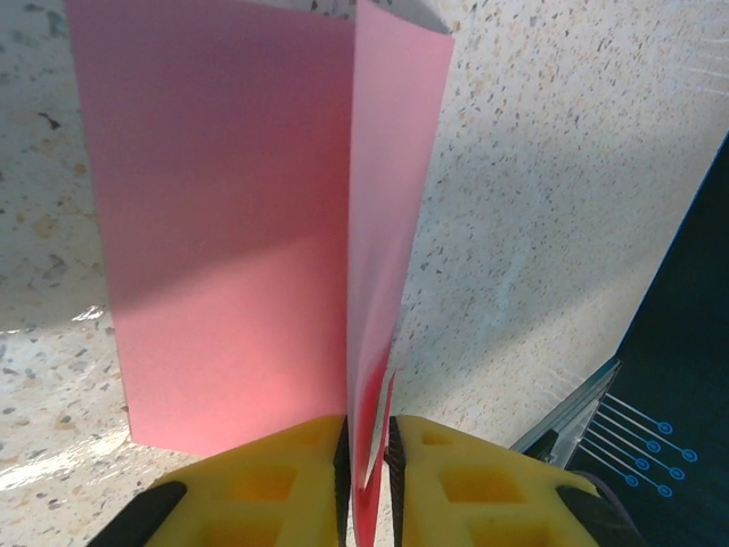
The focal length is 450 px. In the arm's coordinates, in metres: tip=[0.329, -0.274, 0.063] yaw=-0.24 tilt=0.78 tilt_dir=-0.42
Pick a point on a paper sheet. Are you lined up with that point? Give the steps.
Paper sheet: pixel (229, 229)
Where the gripper would land if it went straight down: (247, 325)
Gap right in the picture ≈ 0.001 m
Gap up in the picture ≈ 0.030 m
Picture right, in the arm's axes = (cos(yaw), sin(yaw)) = (cos(-0.24), sin(-0.24)) = (0.971, -0.238)
Picture up, in the arm's axes = (-sin(yaw), cos(yaw)) = (0.238, 0.971)
Move = gap right · picture right + gap up · picture up = 0.001 · (0.971, -0.238) + 0.030 · (0.238, 0.971) = (0.008, 0.029) m
Goal = tip + move = (0.329, -0.274) + (0.008, 0.029) = (0.337, -0.245) m
Distance to move = √(0.008² + 0.029²) = 0.030 m
Lined up (within 0.02 m)? 0.030 ≥ 0.02, so no
